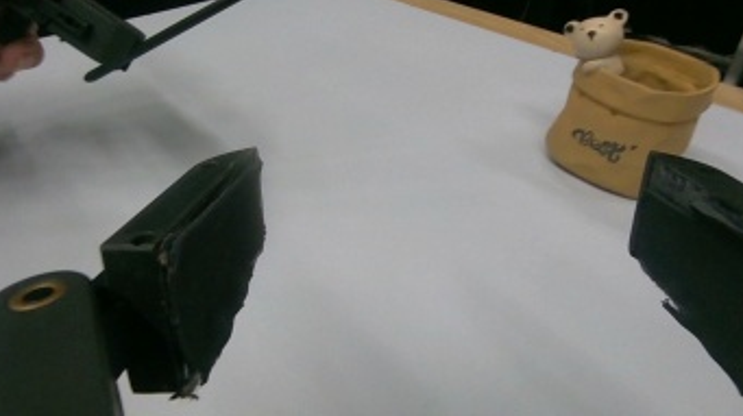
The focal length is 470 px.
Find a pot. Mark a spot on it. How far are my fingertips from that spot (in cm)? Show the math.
Where the fingertips would meet: at (437, 190), depth ≈ 11.2 cm
Pot: at (630, 116), depth ≈ 26.8 cm
Forward = object depth - fingertip depth = 26.8 - 11.2 = 15.6 cm
Right of the fingertips ≈ 12.3 cm
Down from the fingertips ≈ -3.1 cm
Straight-line distance = sqrt(forward^2 + right^2 + down^2) = sqrt(15.6^2 + 12.3^2 + (-3.1)^2) = 20.1 cm
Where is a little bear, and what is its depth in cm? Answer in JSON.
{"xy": [598, 38], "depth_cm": 26.5}
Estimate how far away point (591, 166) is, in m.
0.30
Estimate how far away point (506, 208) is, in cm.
29.0
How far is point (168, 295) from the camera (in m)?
0.06
